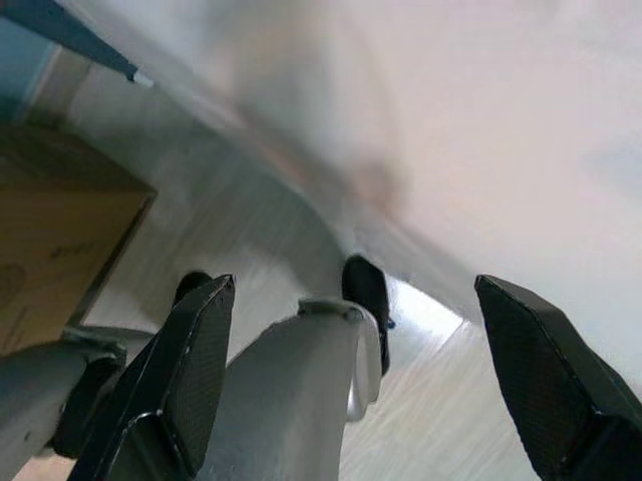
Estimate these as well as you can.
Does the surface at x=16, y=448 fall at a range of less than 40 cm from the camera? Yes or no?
yes
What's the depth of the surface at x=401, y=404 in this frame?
65.7 cm
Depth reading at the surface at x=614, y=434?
6.5 cm
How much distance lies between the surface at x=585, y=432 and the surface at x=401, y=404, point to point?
64.4 cm
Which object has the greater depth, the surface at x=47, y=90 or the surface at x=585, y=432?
the surface at x=47, y=90
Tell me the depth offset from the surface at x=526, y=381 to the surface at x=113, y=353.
31.6 cm
